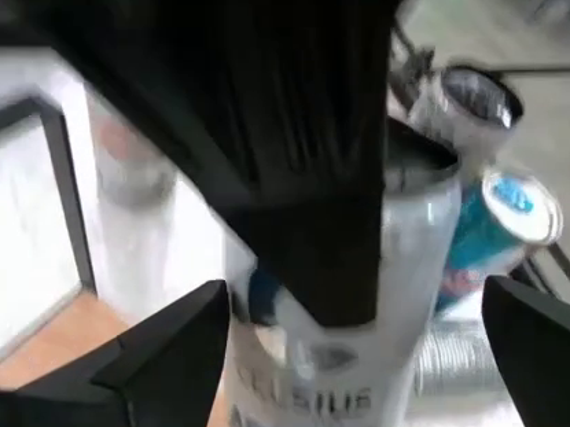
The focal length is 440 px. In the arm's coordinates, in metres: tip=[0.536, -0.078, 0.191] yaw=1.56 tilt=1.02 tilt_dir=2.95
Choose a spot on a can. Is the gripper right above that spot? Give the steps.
Can: at (316, 379)
Spot straight below the gripper: (355, 302)
Error right in the picture ≈ -0.009 m
Error up in the picture ≈ -0.020 m
Picture right, in the arm's axes = (cos(yaw), sin(yaw)) = (cos(1.56), sin(1.56)) = (0.011, 1.000)
Picture up, in the arm's axes = (-sin(yaw), cos(yaw)) = (-1.000, 0.011)
Move = error right * picture right + error up * picture up = -0.009 * (0.011, 1.000) + (-0.020) * (-1.000, 0.011) = (0.020, -0.009) m
New position = tip + move = (0.536, -0.078) + (0.020, -0.009) = (0.556, -0.087) m
Length of the move = sqrt(0.020^2 + (-0.009)^2) = 0.022 m
Lined up (within 0.02 m)? 0.022 >= 0.02, so no
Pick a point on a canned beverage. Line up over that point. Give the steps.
Canned beverage: at (511, 212)
Spot straight below the gripper: (355, 302)
Error right in the picture ≈ 0.116 m
Error up in the picture ≈ 0.096 m
Picture right, in the arm's axes = (cos(yaw), sin(yaw)) = (cos(1.56), sin(1.56)) = (0.011, 1.000)
Picture up, in the arm's axes = (-sin(yaw), cos(yaw)) = (-1.000, 0.011)
Move = error right * picture right + error up * picture up = 0.116 * (0.011, 1.000) + 0.096 * (-1.000, 0.011) = (-0.095, 0.117) m
New position = tip + move = (0.536, -0.078) + (-0.095, 0.117) = (0.441, 0.039) m
Length of the move = sqrt((-0.095)^2 + 0.117^2) = 0.151 m
Lined up already (within 0.02 m)? 0.151 >= 0.02, so no
